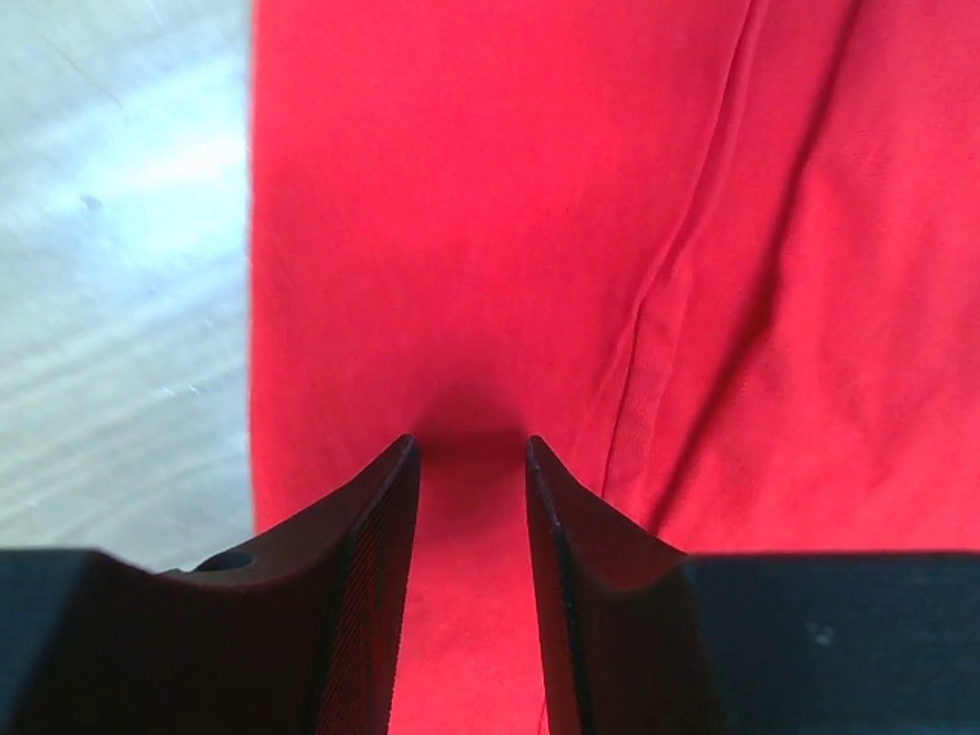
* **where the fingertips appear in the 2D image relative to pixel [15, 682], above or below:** above
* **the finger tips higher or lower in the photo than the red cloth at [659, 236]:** lower
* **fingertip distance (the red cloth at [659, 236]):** 2.7 inches
